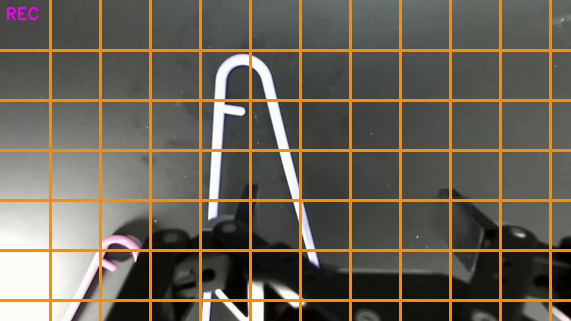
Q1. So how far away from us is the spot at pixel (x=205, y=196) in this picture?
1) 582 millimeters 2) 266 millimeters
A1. 2) 266 millimeters

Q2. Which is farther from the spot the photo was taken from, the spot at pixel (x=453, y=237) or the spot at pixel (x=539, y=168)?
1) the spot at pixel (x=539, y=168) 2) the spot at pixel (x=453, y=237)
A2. 1) the spot at pixel (x=539, y=168)

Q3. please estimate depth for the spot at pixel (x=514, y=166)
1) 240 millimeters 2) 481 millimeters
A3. 1) 240 millimeters

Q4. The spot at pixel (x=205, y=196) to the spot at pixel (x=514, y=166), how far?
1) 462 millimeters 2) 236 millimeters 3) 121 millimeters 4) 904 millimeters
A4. 2) 236 millimeters

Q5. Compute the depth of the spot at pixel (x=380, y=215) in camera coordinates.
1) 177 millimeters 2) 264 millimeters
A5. 2) 264 millimeters

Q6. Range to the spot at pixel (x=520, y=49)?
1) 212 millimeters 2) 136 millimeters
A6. 1) 212 millimeters

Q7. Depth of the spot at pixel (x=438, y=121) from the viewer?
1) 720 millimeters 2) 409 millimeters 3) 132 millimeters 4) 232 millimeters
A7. 4) 232 millimeters

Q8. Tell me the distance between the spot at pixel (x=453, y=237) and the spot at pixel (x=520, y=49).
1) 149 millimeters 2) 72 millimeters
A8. 1) 149 millimeters

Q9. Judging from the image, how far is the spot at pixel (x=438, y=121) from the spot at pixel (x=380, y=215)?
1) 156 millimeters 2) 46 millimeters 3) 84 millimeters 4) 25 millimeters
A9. 3) 84 millimeters

